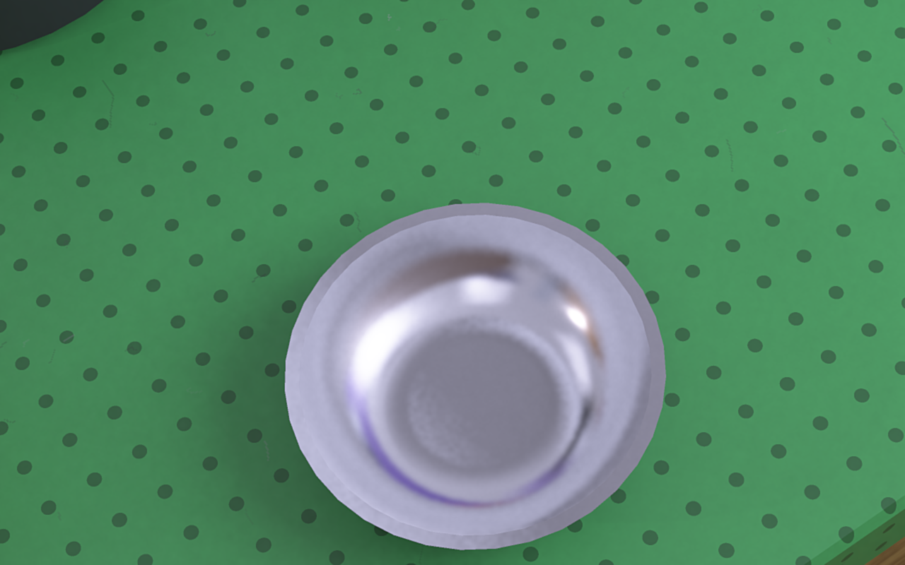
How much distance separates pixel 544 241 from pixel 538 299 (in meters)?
0.014

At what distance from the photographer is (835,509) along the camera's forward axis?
0.397 metres

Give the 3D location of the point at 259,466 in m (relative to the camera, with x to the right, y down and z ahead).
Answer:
(-0.042, 0.040, 0.409)

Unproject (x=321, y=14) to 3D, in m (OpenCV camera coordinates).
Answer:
(-0.033, -0.067, 0.464)

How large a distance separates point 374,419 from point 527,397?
34 millimetres

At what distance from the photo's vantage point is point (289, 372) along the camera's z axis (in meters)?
0.395

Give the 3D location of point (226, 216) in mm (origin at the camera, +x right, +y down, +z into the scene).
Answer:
(-53, -15, 439)

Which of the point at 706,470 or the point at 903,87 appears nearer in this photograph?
the point at 706,470

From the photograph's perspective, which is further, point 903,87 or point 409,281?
point 903,87

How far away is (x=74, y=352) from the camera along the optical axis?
16.72 inches

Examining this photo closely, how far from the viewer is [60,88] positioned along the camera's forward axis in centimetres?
45.8

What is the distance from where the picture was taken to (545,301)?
1.363ft

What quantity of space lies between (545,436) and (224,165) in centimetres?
10.5

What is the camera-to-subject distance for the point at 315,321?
402mm

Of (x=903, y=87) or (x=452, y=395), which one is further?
(x=903, y=87)

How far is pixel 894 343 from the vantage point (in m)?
0.414

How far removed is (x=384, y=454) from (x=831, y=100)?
0.453ft

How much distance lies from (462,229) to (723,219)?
63mm

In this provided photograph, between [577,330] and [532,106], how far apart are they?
0.064 m

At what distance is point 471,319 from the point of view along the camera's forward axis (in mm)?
418

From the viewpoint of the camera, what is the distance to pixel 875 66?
44.8cm
